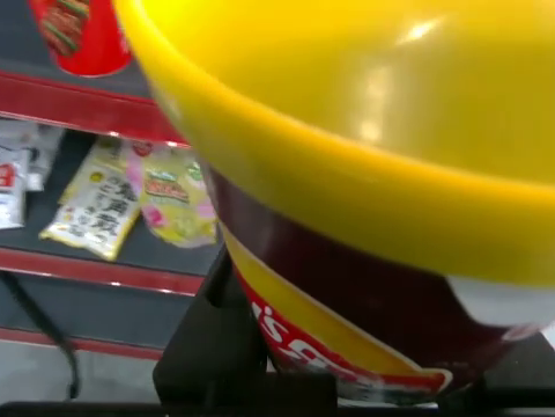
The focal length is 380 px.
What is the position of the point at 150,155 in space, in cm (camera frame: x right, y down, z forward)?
(-19.7, -8.3, 61.4)

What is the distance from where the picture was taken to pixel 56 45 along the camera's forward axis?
1.053 feet

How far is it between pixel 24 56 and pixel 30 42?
2.2 cm

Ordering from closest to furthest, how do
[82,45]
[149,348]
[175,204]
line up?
[82,45] < [175,204] < [149,348]

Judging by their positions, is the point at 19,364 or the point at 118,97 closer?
the point at 118,97

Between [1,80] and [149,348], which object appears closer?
[1,80]

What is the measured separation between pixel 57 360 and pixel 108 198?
0.554 meters

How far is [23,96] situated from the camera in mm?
356

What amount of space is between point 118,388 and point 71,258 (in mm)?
481

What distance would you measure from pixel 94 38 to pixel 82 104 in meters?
0.064

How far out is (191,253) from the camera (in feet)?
2.353

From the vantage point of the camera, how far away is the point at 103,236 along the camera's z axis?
0.701 m

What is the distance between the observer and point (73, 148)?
31.82 inches

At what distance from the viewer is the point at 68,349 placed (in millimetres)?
1016

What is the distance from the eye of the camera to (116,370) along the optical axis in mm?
1018

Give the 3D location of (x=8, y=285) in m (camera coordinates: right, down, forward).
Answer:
(-0.690, 0.199, 1.041)

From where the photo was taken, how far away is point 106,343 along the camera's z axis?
3.288 feet

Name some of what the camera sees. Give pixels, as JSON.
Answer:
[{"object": "yellow lid", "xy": [405, 151]}]
